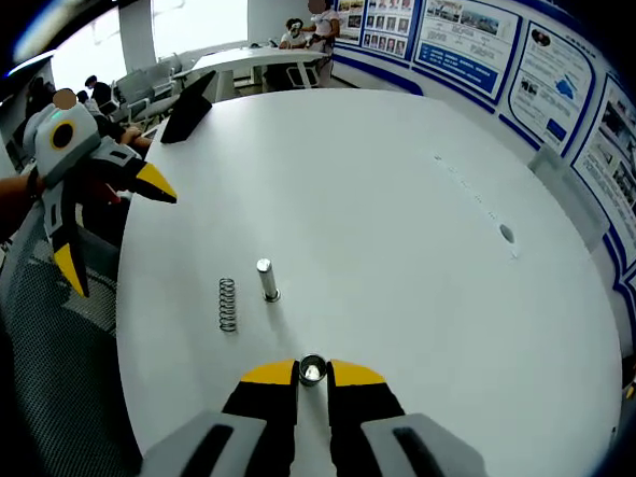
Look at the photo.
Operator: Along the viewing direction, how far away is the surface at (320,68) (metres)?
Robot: 1.938 m
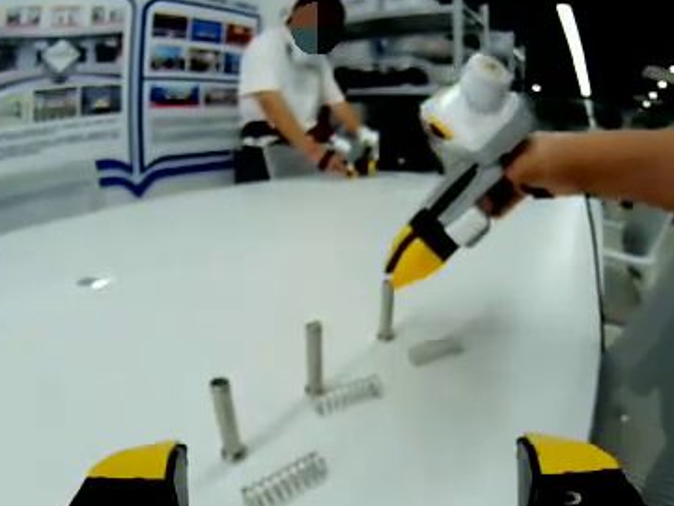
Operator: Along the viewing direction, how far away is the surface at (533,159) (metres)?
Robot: 0.285 m
